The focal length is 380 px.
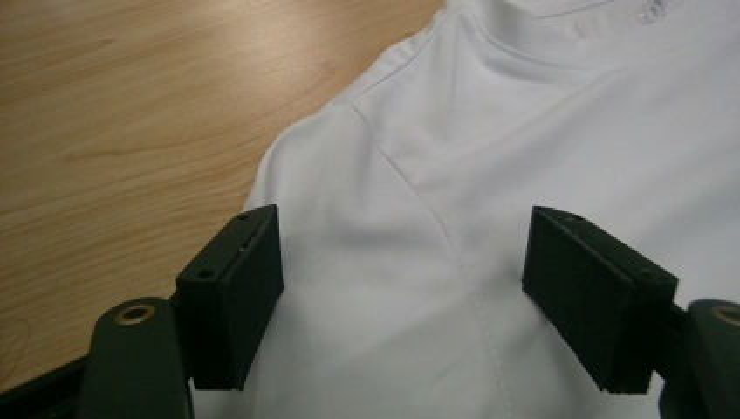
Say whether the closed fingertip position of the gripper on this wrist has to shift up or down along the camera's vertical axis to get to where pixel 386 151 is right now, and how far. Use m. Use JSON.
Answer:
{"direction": "up", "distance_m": 0.027}

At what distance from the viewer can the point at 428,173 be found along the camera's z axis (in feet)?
0.40

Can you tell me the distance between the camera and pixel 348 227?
113 millimetres

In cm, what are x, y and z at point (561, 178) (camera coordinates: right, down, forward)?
(6.1, -1.0, 12.1)

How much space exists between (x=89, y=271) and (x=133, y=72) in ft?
0.27

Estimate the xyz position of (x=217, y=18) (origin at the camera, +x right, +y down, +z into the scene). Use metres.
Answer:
(-0.067, -0.084, 0.165)

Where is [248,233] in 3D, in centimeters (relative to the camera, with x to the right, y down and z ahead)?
(-2.5, 0.5, 7.9)

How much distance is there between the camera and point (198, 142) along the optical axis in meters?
0.13

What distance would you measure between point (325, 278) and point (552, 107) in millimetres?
102

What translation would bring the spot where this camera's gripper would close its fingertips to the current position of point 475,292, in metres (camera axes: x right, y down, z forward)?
(0.019, 0.015, -0.011)

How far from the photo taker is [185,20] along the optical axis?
0.16m

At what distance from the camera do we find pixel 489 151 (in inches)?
5.01

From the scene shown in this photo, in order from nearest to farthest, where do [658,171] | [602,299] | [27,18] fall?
[602,299] < [658,171] < [27,18]

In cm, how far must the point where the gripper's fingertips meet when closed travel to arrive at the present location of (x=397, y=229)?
0.2

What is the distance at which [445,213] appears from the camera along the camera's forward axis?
0.12 metres

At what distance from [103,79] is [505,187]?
0.508 feet

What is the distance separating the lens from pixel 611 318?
65 millimetres

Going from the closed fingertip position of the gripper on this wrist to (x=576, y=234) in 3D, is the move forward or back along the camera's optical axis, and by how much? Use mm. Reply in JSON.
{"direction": "back", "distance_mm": 37}

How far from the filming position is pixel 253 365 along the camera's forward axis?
3.70 inches

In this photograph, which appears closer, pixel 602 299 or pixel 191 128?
pixel 602 299

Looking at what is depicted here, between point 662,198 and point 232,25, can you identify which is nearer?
point 662,198

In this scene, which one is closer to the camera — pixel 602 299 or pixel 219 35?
pixel 602 299

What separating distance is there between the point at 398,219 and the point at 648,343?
0.07 metres

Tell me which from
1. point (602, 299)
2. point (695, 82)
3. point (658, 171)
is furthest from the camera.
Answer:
point (695, 82)

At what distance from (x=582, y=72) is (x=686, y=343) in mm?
121

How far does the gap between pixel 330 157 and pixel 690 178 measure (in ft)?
0.38

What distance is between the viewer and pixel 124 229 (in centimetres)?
11.3
